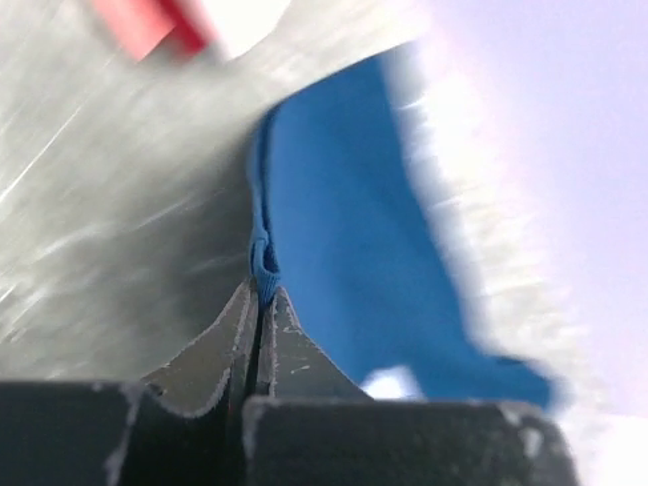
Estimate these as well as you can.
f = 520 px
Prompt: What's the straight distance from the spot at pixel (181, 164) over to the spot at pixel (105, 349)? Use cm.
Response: 13.6 cm.

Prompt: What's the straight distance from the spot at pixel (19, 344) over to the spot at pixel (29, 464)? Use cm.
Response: 31.0 cm.

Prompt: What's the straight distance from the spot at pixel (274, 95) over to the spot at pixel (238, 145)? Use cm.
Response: 5.8 cm.

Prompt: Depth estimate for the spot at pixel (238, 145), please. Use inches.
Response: 15.7 in.

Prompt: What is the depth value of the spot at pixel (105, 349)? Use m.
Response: 0.327 m.

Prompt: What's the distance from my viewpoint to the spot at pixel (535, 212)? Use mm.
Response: 652 mm.

